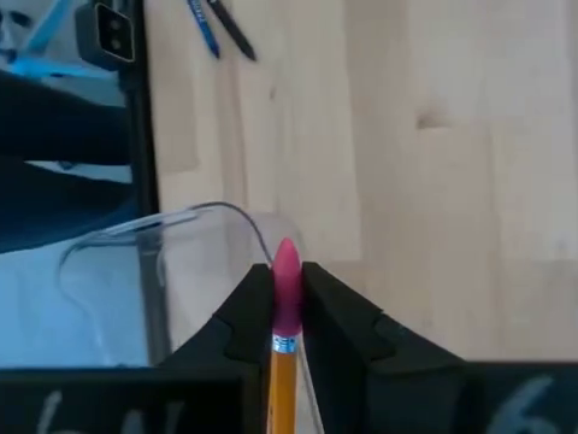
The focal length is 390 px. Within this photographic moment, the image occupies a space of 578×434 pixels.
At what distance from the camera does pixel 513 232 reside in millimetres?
283

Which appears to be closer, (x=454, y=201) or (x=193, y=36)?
(x=454, y=201)

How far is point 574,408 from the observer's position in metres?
0.038

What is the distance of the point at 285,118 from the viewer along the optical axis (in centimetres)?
32.9

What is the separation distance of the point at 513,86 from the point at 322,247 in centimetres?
17.6

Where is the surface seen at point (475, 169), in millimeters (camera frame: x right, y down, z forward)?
(130, -34, 288)

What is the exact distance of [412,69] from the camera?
29.7 centimetres

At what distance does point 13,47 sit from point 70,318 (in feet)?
3.275

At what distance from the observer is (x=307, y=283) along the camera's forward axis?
0.311ft

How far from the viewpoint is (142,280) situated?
1.238ft

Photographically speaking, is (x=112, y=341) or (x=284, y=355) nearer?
(x=284, y=355)

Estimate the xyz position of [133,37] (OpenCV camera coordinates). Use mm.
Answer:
(-146, -167, 352)

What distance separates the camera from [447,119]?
0.292 meters

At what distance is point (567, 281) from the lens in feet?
0.902

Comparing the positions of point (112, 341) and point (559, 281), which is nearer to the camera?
point (559, 281)

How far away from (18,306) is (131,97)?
1.641m

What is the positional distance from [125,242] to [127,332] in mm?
91
